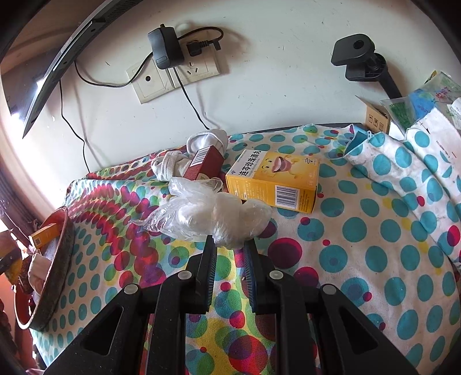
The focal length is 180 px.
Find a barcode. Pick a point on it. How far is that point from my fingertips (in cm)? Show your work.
Where the fingertips would meet: pixel (231, 245), depth ≈ 12.9 cm
Barcode: pixel (287, 197), depth ≈ 15.2 cm
Ahead = object depth - fingertip depth = 15.2 - 12.9 = 2.3 cm
Right of the fingertips ≈ 5.0 cm
Down from the fingertips ≈ -3.5 cm
Straight-line distance = √(ahead² + right² + down²) = √(2.3² + 5.0² + (-3.5)²) = 6.5 cm
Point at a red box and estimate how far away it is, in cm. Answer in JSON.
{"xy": [205, 166], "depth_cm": 20.7}
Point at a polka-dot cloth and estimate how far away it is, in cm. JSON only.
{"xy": [357, 242], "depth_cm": 11.9}
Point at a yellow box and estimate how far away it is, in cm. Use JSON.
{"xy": [281, 180], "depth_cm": 14.9}
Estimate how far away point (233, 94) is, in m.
0.27
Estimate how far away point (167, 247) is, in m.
0.18
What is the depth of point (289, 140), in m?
0.26
